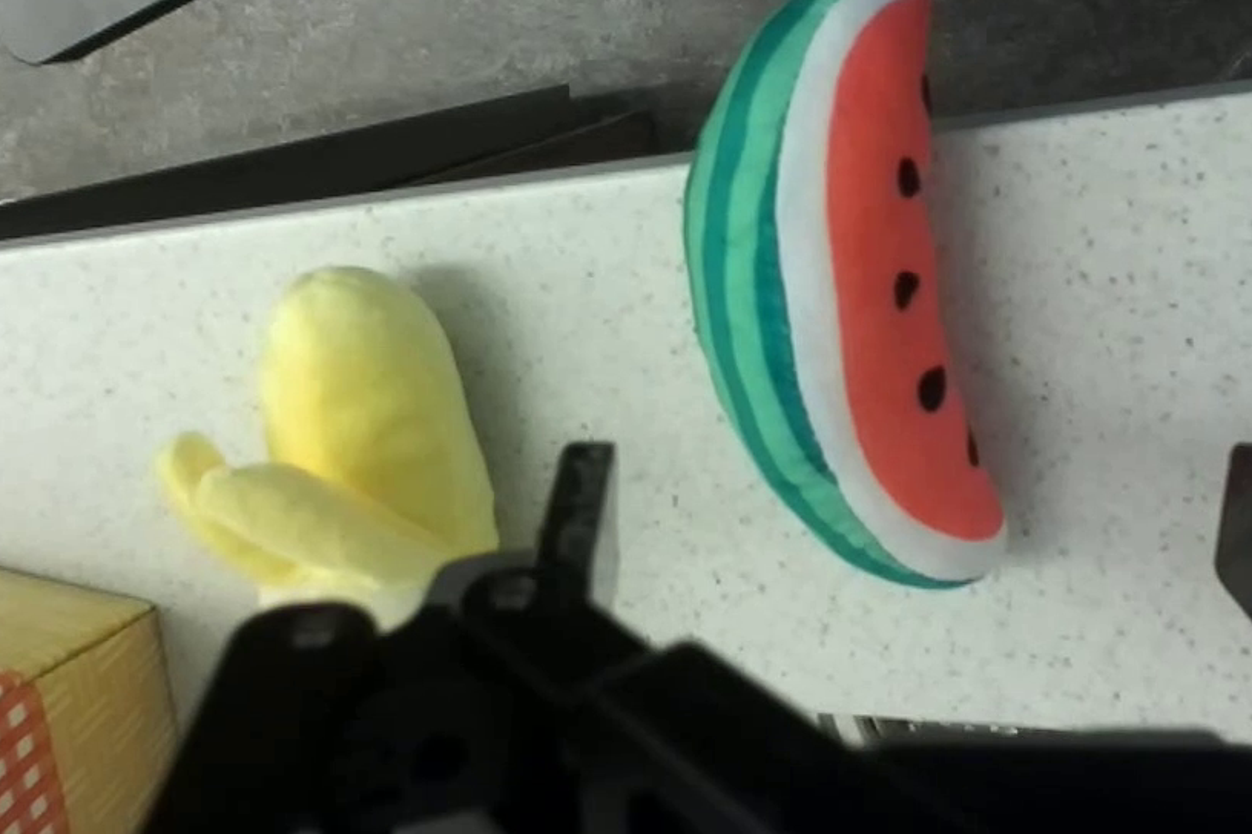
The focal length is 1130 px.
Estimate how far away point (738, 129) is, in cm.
22.0
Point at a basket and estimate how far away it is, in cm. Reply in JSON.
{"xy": [11, 781], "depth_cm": 32.0}
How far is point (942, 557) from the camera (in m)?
0.237
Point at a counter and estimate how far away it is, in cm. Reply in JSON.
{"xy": [1246, 275], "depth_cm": 23.1}
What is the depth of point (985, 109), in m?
1.041
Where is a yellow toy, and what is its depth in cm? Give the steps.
Position in the image: (372, 397)
Edge pixels: (241, 575), (453, 353)
Apparent size = √((453 - 241)² + (575 - 353)²) = 307 px
Real size ≈ 7.4 cm
Distance = focal length · real size / apparent size = 1130 · 7.4 / 307 = 27.2 cm
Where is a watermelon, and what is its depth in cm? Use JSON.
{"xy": [853, 275], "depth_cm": 21.3}
